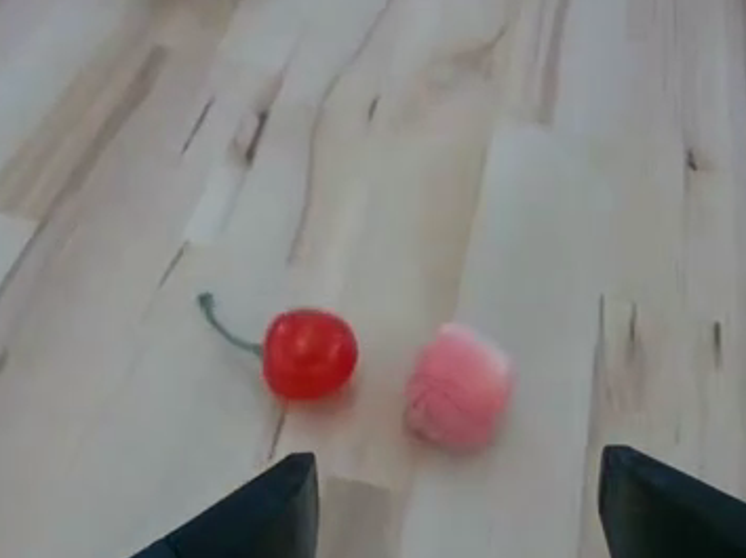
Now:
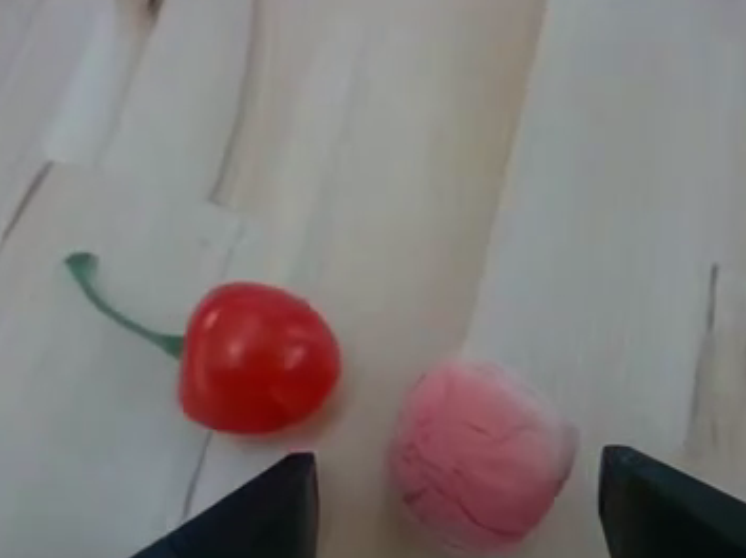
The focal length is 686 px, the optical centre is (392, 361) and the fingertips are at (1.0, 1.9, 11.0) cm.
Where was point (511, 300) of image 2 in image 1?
[474, 314]
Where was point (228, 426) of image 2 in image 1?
[294, 395]
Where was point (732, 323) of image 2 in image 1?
[615, 328]
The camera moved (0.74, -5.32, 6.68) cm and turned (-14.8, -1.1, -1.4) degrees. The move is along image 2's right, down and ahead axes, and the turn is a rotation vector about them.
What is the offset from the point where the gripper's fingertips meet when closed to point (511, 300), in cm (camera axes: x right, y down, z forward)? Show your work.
Match in image 1: (474, 314)
Lens distortion: small
Corrected for the turn = (474, 314) rotated by (14.8, 1.1, 1.4) degrees = (496, 131)
Parallax in y = 131 - 300 = -169 px
Pixels from centre = 131 - 361 = -230 px
Depth = (focal length * move down - pixels from centre * move ahead) / parallax = (686 * (-5.32) - (-230) * 6.68) / (-169) = (-3649.52 - (-1536.4)) / (-169) = -2113.12 / (-169) = 12.5 cm
Right of the camera = (x - centre x) * depth / focal length = (511 - 392) * 12.5 / 686 = 2.2 cm
Down from the camera = (y - centre y) * depth / focal length = (300 - 361) * 12.5 / 686 = -1.1 cm
Offset = (right, down, depth) - fingertips = (2.2, -1.1, 12.5) - (1.0, 1.9, 11.0) = (1.2, -3.0, 1.5) cm
Would the fingertips close on that exact spot? no
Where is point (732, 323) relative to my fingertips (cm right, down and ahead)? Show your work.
Match in image 1: (615, 328)
Lens distortion: small
Corrected for the turn = (615, 328) rotated by (14.8, 1.1, 1.4) degrees = (644, 149)
Parallax in y = 149 - 323 = -174 px
Pixels from centre = 149 - 361 = -212 px
Depth = (focal length * move down - pixels from centre * move ahead) / parallax = (686 * (-5.32) - (-212) * 6.68) / (-174) = (-3649.52 - (-1416.16)) / (-174) = -2233.36 / (-174) = 12.8 cm
Right of the camera = (x - centre x) * depth / focal length = (732 - 392) * 12.8 / 686 = 6.3 cm
Down from the camera = (y - centre y) * depth / focal length = (323 - 361) * 12.8 / 686 = -0.7 cm
Offset = (right, down, depth) - fingertips = (6.3, -0.7, 12.8) - (1.0, 1.9, 11.0) = (5.3, -2.6, 1.8) cm
Would the fingertips close on that exact spot? no
